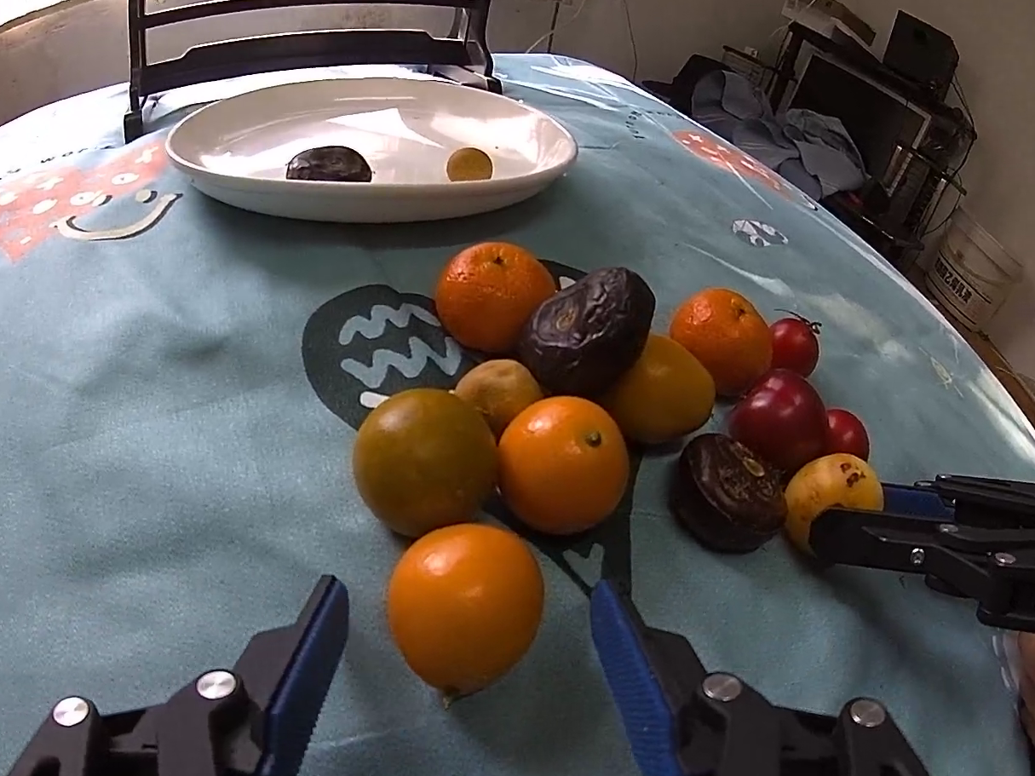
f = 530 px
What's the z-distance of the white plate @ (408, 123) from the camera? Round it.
Approximately 34 cm
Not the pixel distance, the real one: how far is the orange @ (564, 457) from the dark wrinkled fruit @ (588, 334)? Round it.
Approximately 4 cm
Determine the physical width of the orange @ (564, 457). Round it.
Approximately 3 cm
